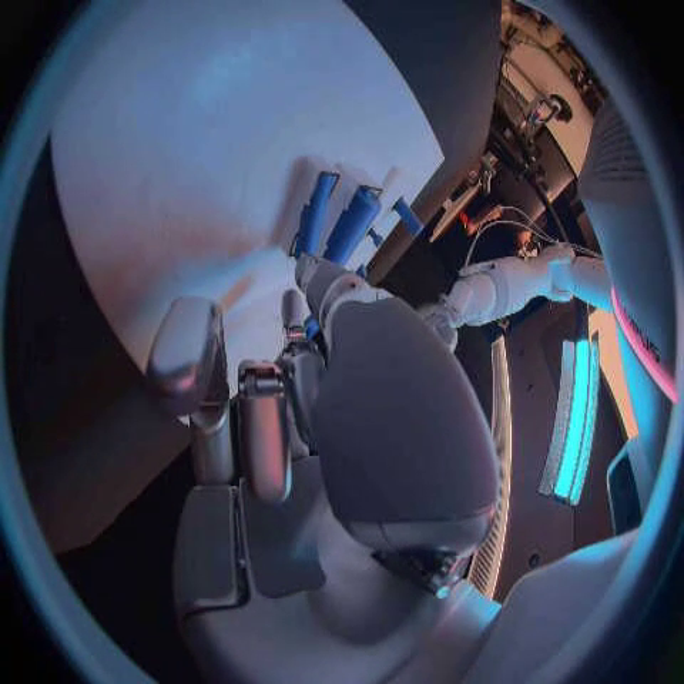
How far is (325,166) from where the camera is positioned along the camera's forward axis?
0.095 m

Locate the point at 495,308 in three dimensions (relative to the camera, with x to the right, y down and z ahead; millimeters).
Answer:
(361, -60, 353)

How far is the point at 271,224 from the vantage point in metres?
0.110

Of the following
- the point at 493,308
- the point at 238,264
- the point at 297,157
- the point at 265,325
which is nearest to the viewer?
the point at 297,157

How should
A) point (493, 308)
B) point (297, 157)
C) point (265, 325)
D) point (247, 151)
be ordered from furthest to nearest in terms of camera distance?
point (493, 308), point (265, 325), point (297, 157), point (247, 151)

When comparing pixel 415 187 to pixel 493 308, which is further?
pixel 493 308

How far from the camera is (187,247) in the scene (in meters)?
0.073

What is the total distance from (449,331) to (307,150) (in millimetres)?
354

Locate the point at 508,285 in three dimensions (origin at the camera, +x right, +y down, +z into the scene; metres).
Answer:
(0.396, -0.103, 0.337)

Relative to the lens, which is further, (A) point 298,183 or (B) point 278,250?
(B) point 278,250

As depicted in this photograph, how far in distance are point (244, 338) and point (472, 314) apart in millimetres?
419

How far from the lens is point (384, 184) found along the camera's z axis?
170mm

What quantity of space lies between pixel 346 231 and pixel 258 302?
3.72 inches

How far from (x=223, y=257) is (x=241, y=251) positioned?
0.043 feet

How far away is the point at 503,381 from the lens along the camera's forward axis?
213.7 cm

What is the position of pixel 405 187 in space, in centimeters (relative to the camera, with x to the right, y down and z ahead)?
(8.9, -16.1, 21.2)

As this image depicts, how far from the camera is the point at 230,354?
191mm

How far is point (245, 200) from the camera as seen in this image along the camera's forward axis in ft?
0.270

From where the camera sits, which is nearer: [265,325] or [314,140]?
[314,140]

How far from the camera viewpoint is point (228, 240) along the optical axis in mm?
93

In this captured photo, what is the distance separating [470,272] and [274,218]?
1.396ft

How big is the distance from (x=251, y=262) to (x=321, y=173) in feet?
0.222

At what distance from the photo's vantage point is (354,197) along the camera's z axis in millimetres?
118
